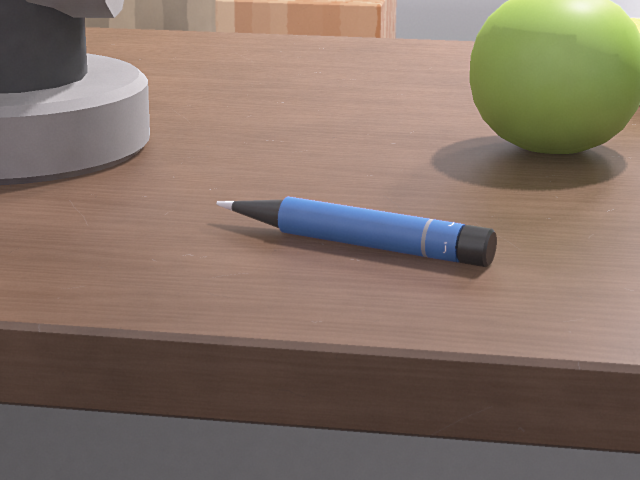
**Question:** Between the marker @ (374, 229) and the spot at pixel (488, 61), how far is it?
**Answer:** Approximately 5.9 inches.

**Question:** Between the spot at pixel (218, 159) and the spot at pixel (358, 200), how far is it?
**Answer:** Approximately 3.5 inches.

**Question:** Between the spot at pixel (60, 163) and the spot at pixel (174, 414), how far is it?
**Answer:** Approximately 7.2 inches.

**Question:** Between the spot at pixel (490, 25) and the spot at pixel (567, 3), how far is it?
**Answer:** Approximately 1.5 inches.

**Question:** Is the marker @ (374, 229) more in the foreground than the spot at pixel (567, 3)? Answer yes or no.
**Answer:** Yes.

**Question:** Checking: how far is the spot at pixel (174, 414) from my camera right now?
**Answer:** Approximately 15.4 inches.

